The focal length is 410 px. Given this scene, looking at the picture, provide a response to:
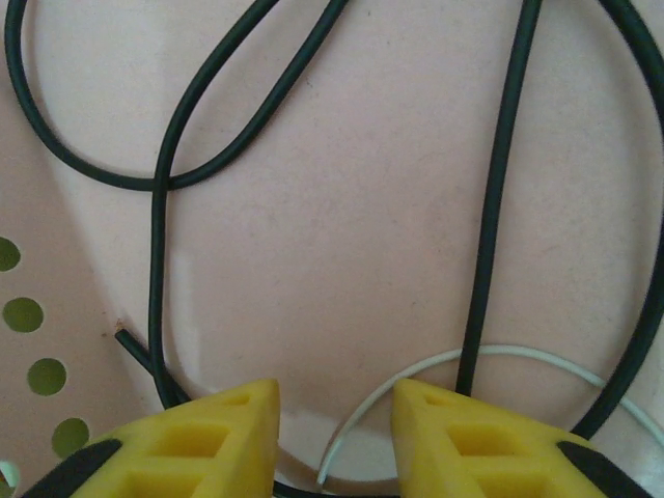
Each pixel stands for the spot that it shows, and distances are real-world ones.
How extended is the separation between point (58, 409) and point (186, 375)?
2.7cm

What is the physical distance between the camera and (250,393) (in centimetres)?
8.2

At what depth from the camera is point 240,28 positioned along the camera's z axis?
0.08 metres

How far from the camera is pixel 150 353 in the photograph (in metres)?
0.10

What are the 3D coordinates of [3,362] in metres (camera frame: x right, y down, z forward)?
(-0.069, 0.024, 0.084)

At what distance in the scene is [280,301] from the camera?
0.307ft

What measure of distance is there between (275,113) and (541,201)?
58mm

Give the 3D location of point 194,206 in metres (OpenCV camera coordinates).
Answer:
(-0.034, -0.009, 0.097)

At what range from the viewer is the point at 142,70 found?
3.80 inches

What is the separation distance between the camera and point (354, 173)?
8.6 cm

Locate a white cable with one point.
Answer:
(407, 371)

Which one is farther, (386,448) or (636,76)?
(386,448)

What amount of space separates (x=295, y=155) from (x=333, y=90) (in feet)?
0.05

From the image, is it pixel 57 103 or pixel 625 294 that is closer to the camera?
pixel 625 294

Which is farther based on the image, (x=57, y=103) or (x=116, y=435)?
(x=57, y=103)

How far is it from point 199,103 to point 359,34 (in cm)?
3.9

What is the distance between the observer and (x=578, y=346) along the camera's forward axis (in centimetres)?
7.8

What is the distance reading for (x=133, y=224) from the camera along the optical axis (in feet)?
0.33
